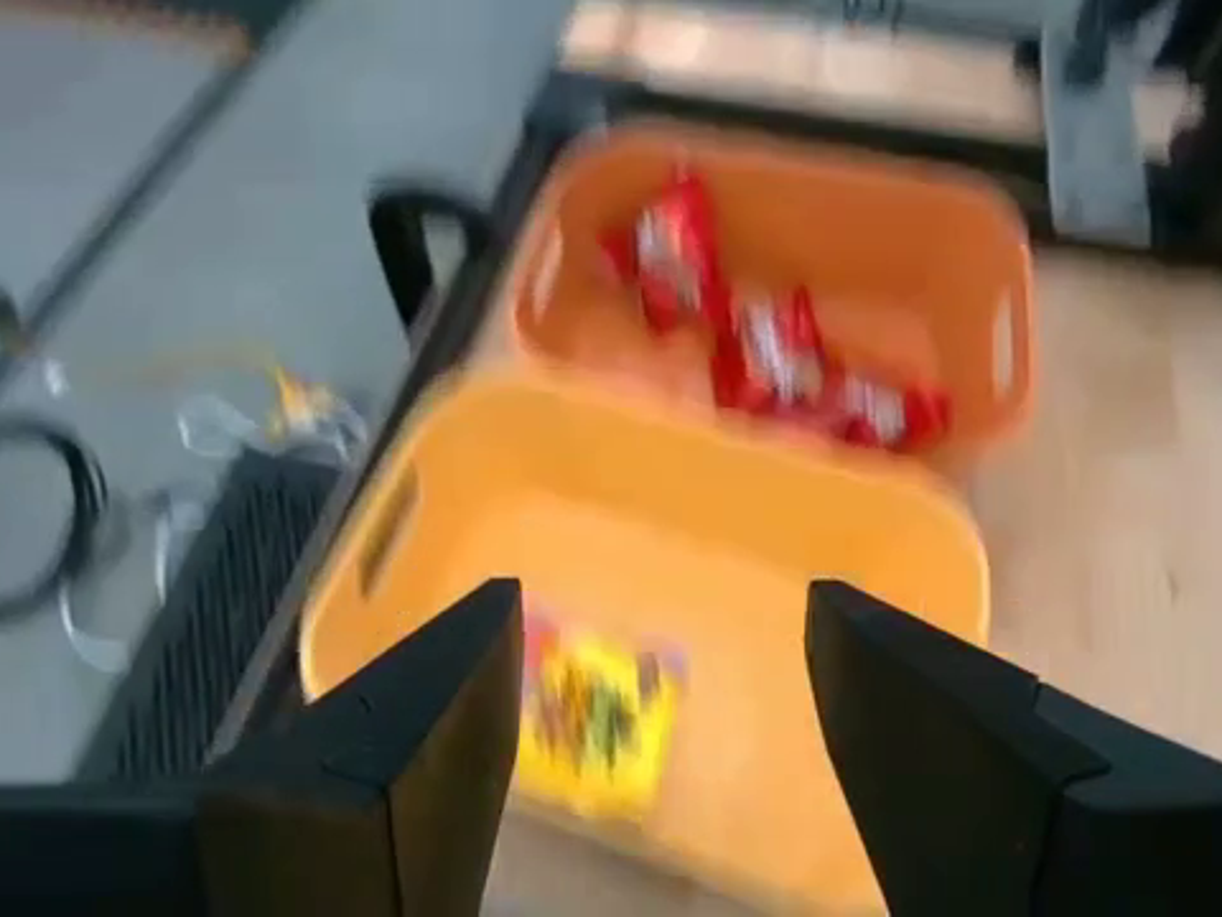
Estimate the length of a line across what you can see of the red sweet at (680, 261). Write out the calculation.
True size ≈ 5.6 cm
Opposite edges: (647, 207), (708, 307)
Size in the image = √((708 - 647)² + (307 - 207)²) = 117 px
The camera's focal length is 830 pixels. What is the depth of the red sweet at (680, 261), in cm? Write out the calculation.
Depth = focal length · true size / size in the image = 830 · 5.6 / 117 = 39.7 cm
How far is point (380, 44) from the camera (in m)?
2.081
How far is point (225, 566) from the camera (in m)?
0.661
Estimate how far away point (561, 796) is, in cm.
28.3
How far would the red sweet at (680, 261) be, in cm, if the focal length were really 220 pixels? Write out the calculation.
Depth = focal length · true size / size in the image = 220 · 5.6 / 117 = 10.5 cm
